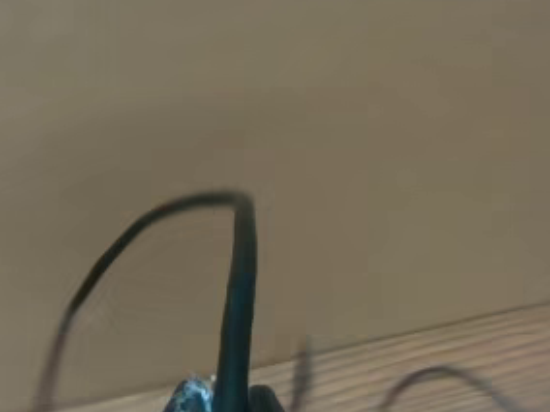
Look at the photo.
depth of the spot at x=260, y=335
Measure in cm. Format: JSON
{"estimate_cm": 49.8}

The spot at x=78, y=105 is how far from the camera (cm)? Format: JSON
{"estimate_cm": 30.2}

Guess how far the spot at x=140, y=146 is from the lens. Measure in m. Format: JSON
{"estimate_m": 0.331}

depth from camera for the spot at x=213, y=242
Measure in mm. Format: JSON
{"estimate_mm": 406}

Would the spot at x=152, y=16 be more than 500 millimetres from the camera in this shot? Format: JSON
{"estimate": false}

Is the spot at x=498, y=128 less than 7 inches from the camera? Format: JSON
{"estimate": false}

